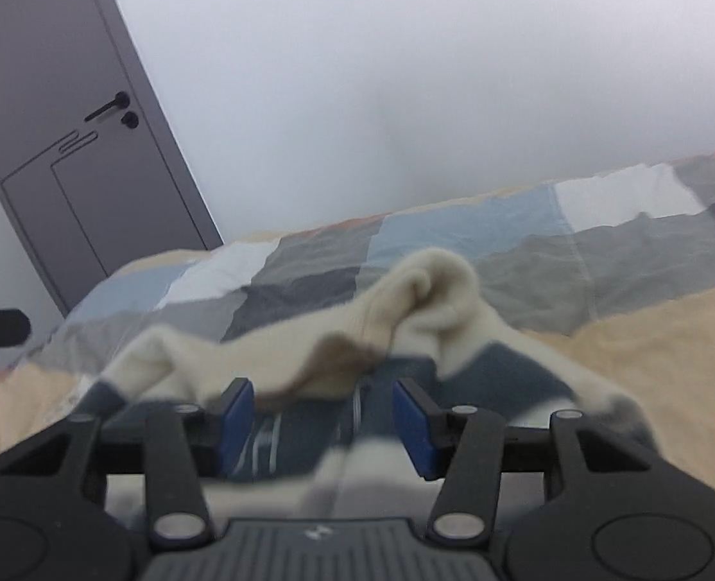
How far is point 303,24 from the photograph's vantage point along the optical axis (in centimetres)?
101.2

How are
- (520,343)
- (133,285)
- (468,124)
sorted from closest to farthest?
(520,343) → (133,285) → (468,124)

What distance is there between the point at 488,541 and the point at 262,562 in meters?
0.029

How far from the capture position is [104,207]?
1431mm

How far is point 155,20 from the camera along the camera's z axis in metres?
1.065

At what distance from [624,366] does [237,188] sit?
1.151 m

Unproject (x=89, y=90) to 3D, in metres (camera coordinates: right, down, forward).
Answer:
(-0.816, -0.620, 1.217)

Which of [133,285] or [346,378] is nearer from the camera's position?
[346,378]

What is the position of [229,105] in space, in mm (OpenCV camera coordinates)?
(-331, -486, 1162)

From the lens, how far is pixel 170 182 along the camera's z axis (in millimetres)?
1325

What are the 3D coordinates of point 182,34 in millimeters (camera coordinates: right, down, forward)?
(-452, -677, 1078)

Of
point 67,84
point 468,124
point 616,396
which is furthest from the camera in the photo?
point 67,84

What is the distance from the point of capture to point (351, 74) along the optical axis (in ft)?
3.467

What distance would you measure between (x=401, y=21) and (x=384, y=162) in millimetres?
350

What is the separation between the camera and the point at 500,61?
964mm

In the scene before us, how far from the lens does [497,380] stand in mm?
331

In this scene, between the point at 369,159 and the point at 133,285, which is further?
the point at 369,159

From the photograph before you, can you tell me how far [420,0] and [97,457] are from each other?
110.7 cm

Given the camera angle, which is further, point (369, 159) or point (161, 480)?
point (369, 159)

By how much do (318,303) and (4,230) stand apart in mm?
1697

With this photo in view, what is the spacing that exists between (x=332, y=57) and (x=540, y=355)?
953mm

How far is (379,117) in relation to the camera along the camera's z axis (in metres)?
1.100

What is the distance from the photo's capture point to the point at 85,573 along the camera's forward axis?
4.3 cm
